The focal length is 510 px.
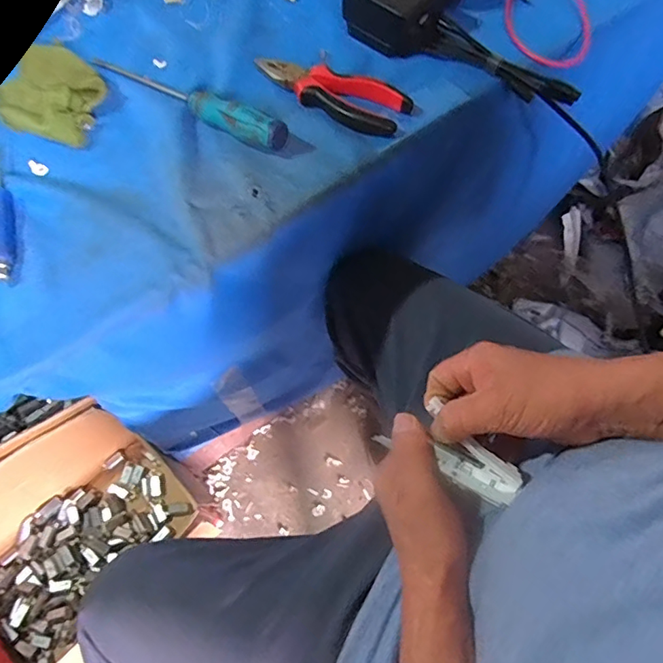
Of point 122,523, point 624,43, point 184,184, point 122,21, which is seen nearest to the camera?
point 184,184

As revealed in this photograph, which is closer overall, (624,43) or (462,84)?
(462,84)

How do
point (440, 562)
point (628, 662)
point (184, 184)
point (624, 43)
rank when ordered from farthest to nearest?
point (624, 43) → point (184, 184) → point (440, 562) → point (628, 662)

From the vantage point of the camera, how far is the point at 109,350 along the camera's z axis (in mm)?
414

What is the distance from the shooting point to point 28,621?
840 mm

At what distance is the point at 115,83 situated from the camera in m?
0.52

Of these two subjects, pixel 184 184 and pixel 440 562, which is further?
pixel 184 184

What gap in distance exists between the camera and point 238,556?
18.45 inches

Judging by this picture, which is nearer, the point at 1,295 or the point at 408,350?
the point at 1,295

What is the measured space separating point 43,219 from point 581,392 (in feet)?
1.42

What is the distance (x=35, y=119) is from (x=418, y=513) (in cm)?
48.1

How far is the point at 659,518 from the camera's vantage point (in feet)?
0.84

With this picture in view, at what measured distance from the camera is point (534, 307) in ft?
3.48

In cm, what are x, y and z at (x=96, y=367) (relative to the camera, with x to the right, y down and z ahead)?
(-19.3, 3.0, 42.3)

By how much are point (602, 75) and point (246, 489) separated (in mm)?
911

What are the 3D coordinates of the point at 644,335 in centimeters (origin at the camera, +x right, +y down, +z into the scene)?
(60.9, 0.7, 99.9)

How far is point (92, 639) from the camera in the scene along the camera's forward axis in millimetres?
479

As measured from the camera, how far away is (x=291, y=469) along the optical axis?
0.98 m

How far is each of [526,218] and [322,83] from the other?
14.63 inches

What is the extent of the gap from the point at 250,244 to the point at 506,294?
0.80 m

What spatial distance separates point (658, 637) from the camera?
0.22 metres

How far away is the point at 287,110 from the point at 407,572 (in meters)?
0.41

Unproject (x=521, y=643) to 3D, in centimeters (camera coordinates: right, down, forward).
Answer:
(9.9, 16.3, 26.9)
